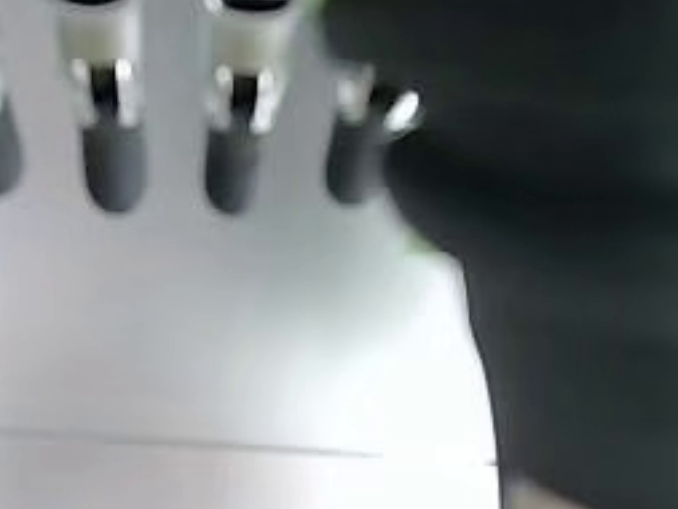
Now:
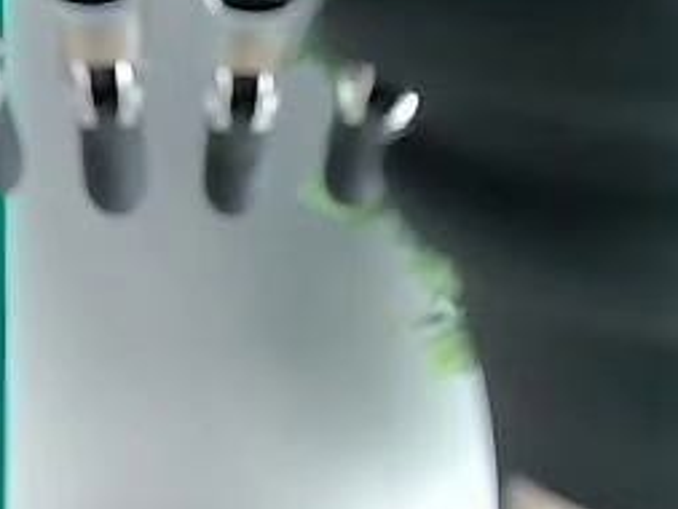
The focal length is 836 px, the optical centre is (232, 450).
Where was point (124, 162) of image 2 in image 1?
on the gripper
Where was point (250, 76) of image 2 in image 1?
on the gripper
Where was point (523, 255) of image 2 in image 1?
on the gripper
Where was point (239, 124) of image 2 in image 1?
on the gripper
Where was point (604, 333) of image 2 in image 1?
on the gripper
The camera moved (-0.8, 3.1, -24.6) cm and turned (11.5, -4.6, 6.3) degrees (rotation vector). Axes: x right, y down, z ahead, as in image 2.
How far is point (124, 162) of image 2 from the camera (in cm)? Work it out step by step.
Same point in image 1: it moves with the camera, so can't triangulate
Depth ≈ 18.1 cm
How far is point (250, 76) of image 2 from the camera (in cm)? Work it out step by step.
Same point in image 1: it moves with the camera, so can't triangulate
Depth ≈ 16.0 cm
